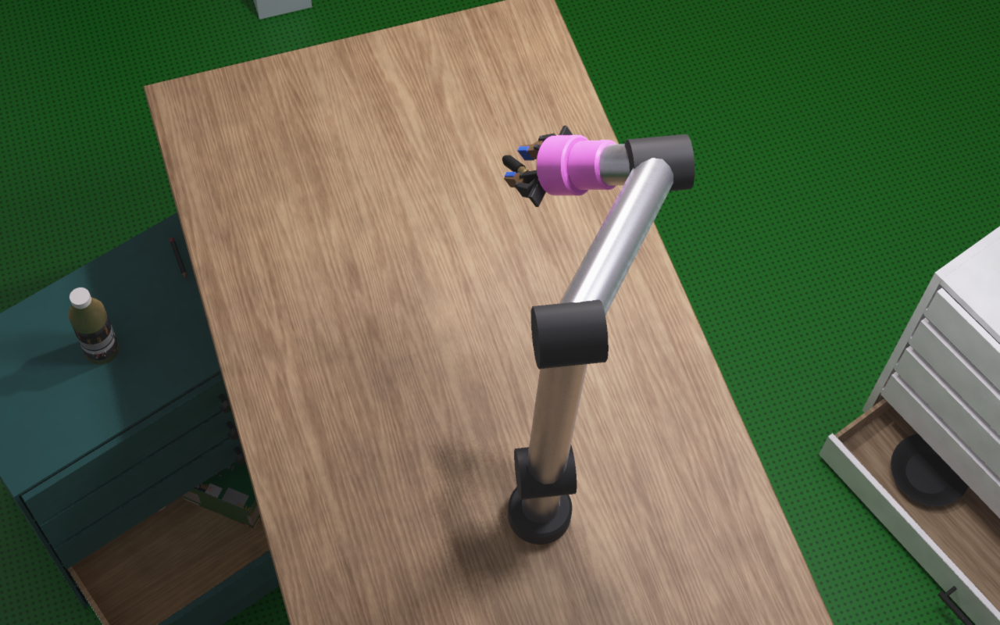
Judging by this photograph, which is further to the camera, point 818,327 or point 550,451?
point 818,327

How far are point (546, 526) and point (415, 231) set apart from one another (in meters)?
0.527

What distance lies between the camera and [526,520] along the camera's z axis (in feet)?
6.896

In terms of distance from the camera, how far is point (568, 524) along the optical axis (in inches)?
83.38

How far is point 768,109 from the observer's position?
3431 millimetres

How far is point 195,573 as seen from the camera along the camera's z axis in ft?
9.028

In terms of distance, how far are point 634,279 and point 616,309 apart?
0.060 m

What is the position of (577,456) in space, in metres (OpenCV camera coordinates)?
(0.110, 0.203, 2.189)

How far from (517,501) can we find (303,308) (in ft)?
1.465

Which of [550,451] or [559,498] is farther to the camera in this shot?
[559,498]

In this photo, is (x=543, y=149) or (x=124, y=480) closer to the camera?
(x=543, y=149)

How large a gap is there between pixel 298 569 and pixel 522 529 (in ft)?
1.004

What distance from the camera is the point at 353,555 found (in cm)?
210.8

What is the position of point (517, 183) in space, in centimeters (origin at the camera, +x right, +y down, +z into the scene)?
(2.2, -16.3, 195.7)

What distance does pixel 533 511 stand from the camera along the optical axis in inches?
81.53

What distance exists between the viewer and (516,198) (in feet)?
7.871

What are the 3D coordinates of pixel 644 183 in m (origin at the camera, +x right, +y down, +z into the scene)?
(0.166, -0.148, 1.794)

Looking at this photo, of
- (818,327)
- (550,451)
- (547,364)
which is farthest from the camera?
(818,327)

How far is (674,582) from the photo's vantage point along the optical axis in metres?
2.102

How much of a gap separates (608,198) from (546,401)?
0.718 m

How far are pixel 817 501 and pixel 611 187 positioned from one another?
1.273 metres

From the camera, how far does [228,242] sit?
7.695ft

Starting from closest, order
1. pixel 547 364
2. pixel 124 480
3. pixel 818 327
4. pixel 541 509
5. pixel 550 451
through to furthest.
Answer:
pixel 547 364 < pixel 550 451 < pixel 541 509 < pixel 124 480 < pixel 818 327
